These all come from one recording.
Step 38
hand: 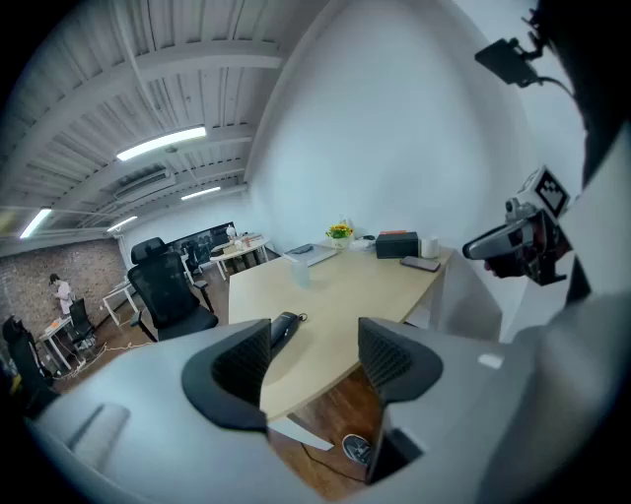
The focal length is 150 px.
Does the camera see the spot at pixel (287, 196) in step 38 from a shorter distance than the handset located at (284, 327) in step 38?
no
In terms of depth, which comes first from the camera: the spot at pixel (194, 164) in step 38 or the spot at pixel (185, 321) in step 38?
Closer: the spot at pixel (185, 321) in step 38
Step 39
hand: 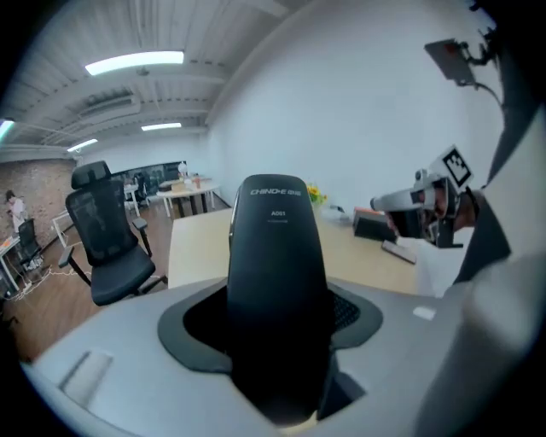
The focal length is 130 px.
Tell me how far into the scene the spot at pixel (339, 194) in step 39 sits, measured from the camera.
About 0.84 metres.
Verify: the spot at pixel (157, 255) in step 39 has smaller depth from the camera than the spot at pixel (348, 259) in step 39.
no
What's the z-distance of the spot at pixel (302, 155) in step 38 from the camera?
That's 1.44 metres.
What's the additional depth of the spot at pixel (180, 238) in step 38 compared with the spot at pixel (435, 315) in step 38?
by 2.90 metres
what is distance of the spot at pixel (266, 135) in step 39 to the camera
The spot at pixel (266, 135) in step 39 sits about 1.33 metres away.
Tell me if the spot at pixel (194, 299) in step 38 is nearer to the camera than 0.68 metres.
no
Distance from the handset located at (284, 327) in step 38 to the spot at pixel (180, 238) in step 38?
Straight line: 5.32 metres.
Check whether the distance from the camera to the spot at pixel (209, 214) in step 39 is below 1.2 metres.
yes
